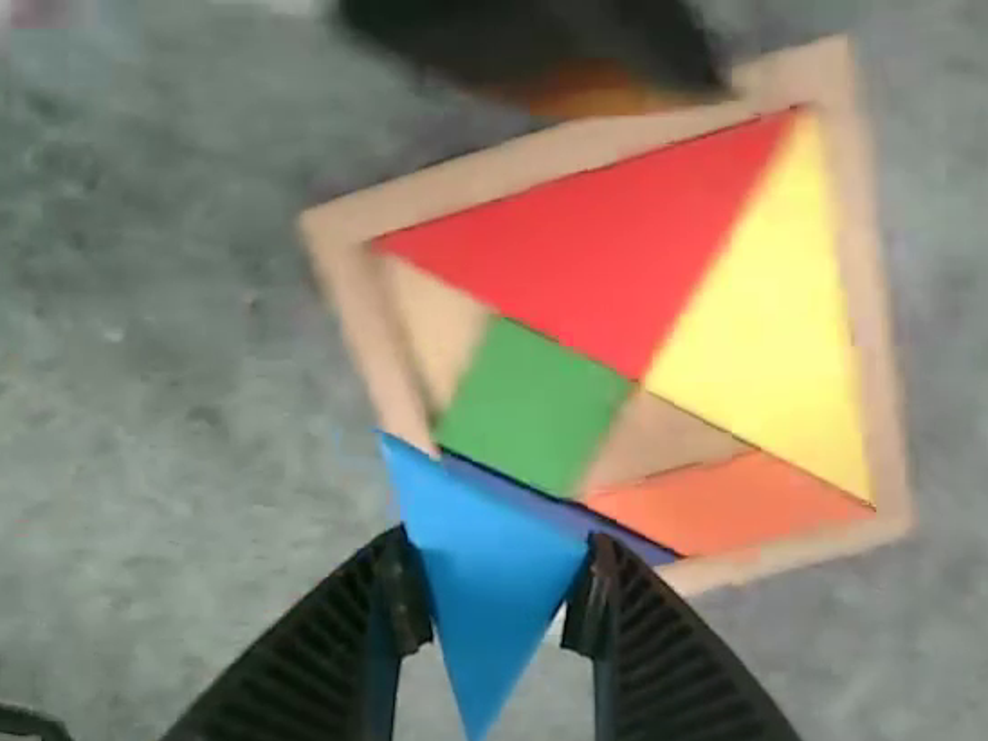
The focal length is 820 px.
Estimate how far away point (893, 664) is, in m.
0.26
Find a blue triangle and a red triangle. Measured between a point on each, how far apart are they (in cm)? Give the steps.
Blue triangle: at (485, 597), depth ≈ 12.2 cm
Red triangle: at (603, 253), depth ≈ 19.2 cm
Difference in the image plane ≈ 7.0 cm
Depth difference = 19.2 − 12.2 = 7.0 cm
Total distance = √(difference in the image plane² + depth difference²) = √(7.0² + 7.0²) = 9.9 cm
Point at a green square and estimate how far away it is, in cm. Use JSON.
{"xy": [530, 406], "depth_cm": 20.4}
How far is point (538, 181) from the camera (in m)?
0.18
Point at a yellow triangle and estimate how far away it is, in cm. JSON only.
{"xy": [774, 345], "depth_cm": 20.2}
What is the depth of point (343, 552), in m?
0.22
